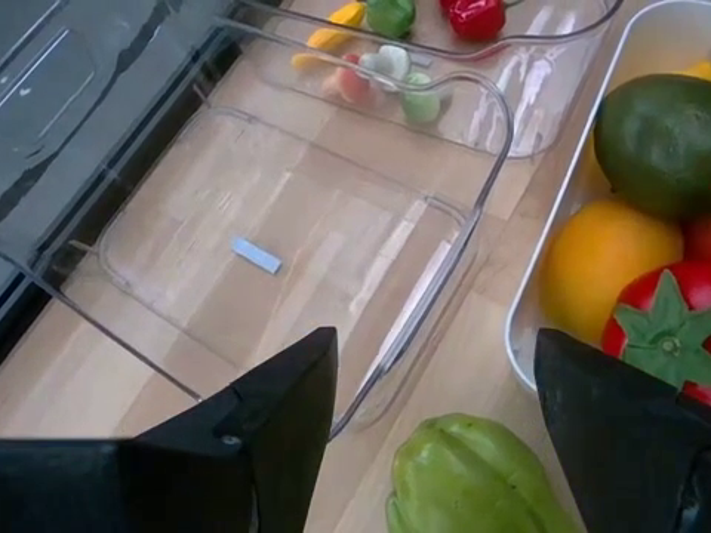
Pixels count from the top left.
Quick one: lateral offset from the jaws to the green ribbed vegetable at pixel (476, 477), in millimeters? Right 26 millimeters.
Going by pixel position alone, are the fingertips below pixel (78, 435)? No.
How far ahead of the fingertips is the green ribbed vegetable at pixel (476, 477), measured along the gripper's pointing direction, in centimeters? 5.4 centimeters.
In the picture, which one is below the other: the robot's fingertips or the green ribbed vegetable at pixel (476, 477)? The green ribbed vegetable at pixel (476, 477).
